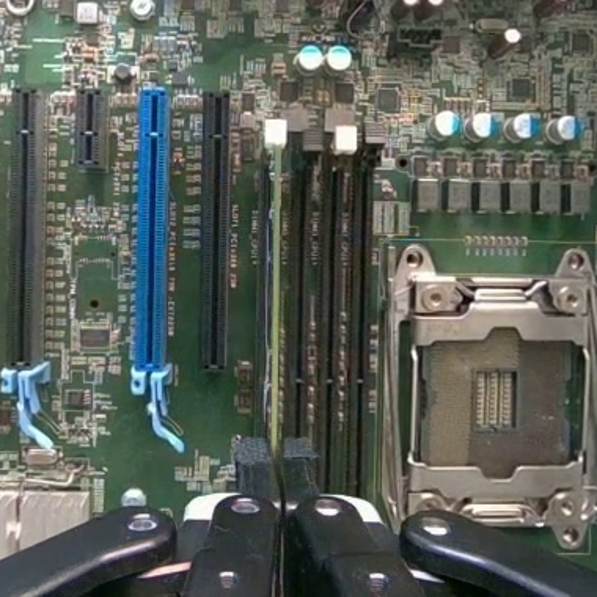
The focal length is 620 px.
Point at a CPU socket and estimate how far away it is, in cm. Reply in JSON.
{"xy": [503, 435], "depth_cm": 20.7}
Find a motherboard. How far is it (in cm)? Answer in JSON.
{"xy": [157, 219], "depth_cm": 20.0}
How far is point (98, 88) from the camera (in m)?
0.20
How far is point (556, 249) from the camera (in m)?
0.21
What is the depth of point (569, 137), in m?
0.20
